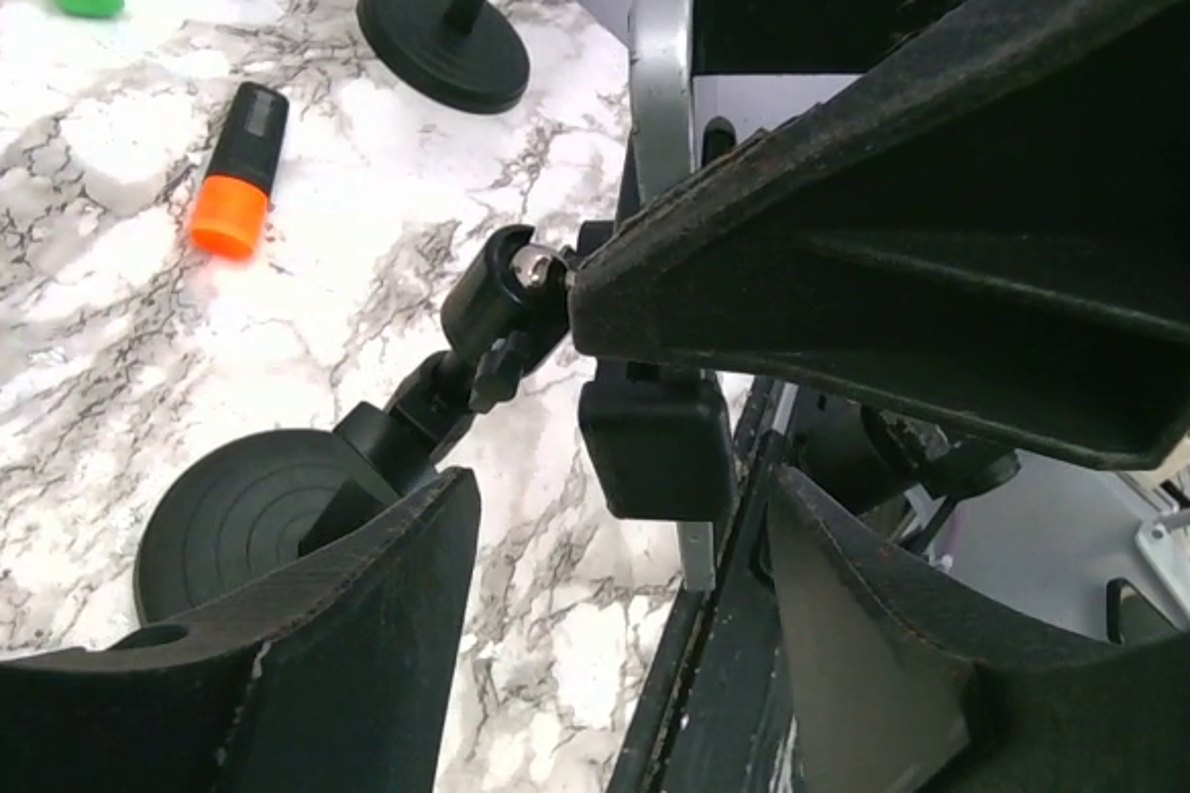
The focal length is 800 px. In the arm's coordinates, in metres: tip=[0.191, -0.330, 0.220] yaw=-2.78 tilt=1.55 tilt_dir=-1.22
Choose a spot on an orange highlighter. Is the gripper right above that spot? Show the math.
Orange highlighter: pixel (233, 202)
Going straight down, the gripper lands at: (622, 486)
Offset right in the picture ≈ -0.097 m
Offset up in the picture ≈ 0.201 m
Picture right, in the arm's axes = (cos(yaw), sin(yaw)) = (cos(-2.78), sin(-2.78)) = (-0.935, -0.354)
Picture up, in the arm's axes = (-sin(yaw), cos(yaw)) = (0.354, -0.935)
Move = offset right × picture right + offset up × picture up = -0.097 × (-0.935, -0.354) + 0.201 × (0.354, -0.935) = (0.162, -0.154) m
Goal = tip + move = (0.191, -0.330) + (0.162, -0.154) = (0.353, -0.484) m
Distance to move = √(0.162² + (-0.154)²) = 0.224 m
Lined up (within 0.02 m)? 0.224 ≥ 0.02, so no
